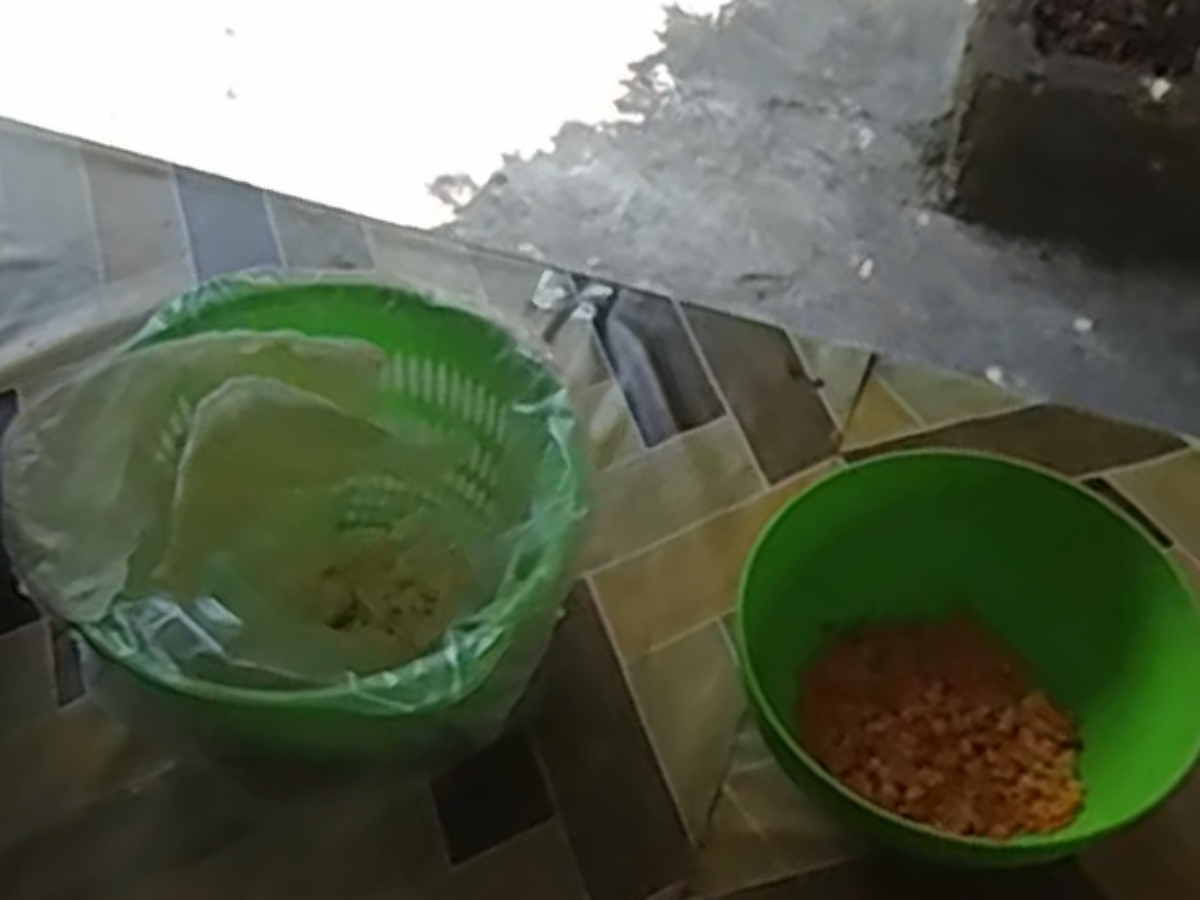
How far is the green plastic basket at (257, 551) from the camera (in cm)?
58.9
